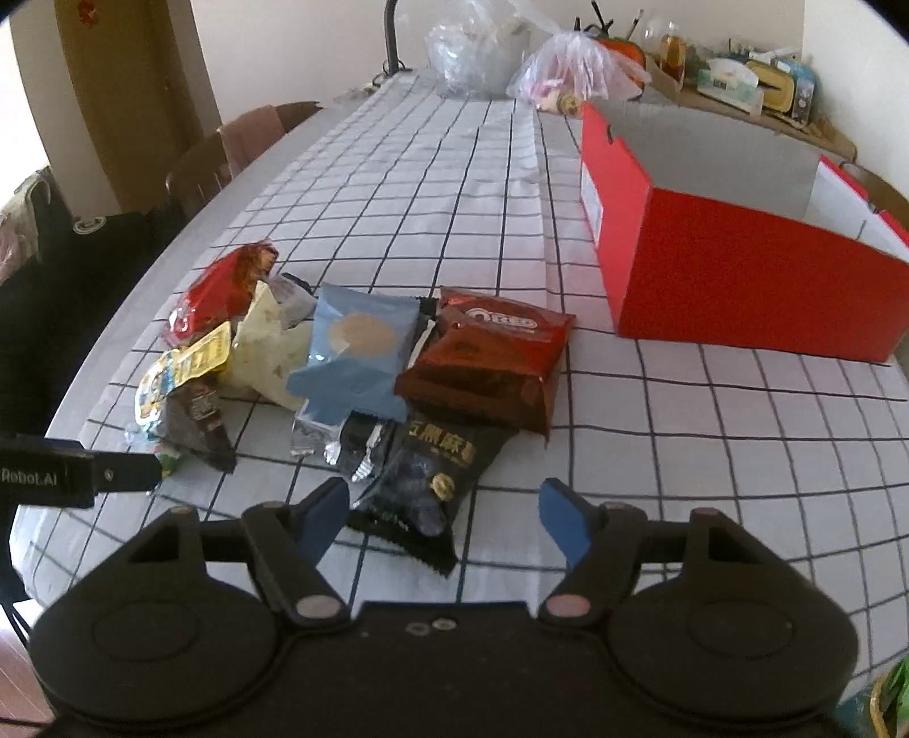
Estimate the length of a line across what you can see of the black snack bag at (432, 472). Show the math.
True size ≈ 5.9 cm
Opposite edges: (400, 545), (455, 422)
Size in the image = √((455 - 400)² + (545 - 422)²) = 135 px
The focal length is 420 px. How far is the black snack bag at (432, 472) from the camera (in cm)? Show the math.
Distance = focal length × true size / size in the image = 420 × 5.9 / 135 = 18.4 cm
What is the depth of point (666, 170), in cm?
33.3
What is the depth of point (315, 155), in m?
0.536
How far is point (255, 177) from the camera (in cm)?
51.9
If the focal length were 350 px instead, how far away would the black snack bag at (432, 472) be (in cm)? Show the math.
Distance = focal length × true size / size in the image = 350 × 5.9 / 135 = 15.3 cm
